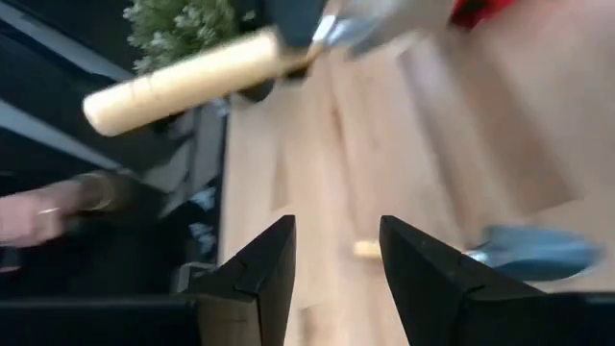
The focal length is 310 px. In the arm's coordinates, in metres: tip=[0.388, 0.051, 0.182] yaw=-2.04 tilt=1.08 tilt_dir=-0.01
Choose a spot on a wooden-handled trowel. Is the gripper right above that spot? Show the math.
Wooden-handled trowel: at (227, 68)
Where the gripper would land: (485, 299)
Offset right in the image ~ -0.019 m
Offset up in the image ~ 0.053 m
Image right, in the arm's axes = (cos(yaw), sin(yaw)) = (cos(-2.04), sin(-2.04)) = (-0.452, -0.892)
Image up, in the arm's axes = (-sin(yaw), cos(yaw)) = (0.892, -0.452)
Move = offset right * image right + offset up * image up = -0.019 * (-0.452, -0.892) + 0.053 * (0.892, -0.452) = (0.056, -0.007) m
Goal = tip + move = (0.388, 0.051) + (0.056, -0.007) = (0.444, 0.044) m
Length of the move = sqrt(0.056**2 + (-0.007)**2) = 0.056 m
Lined up (within 0.02 m)? 0.056 >= 0.02, so no
